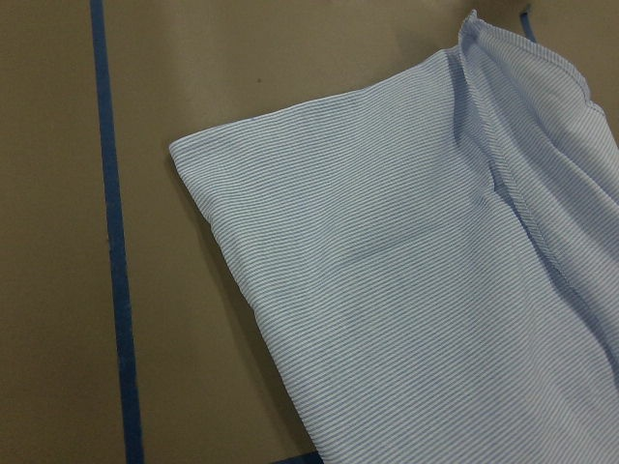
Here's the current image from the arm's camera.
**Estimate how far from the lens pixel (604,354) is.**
31.8 cm

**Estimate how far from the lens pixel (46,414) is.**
25.7 cm

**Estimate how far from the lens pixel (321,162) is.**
33.4 cm

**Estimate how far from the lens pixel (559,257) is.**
33.5 cm

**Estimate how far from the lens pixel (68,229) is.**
29.7 cm

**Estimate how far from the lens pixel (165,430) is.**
26.4 cm

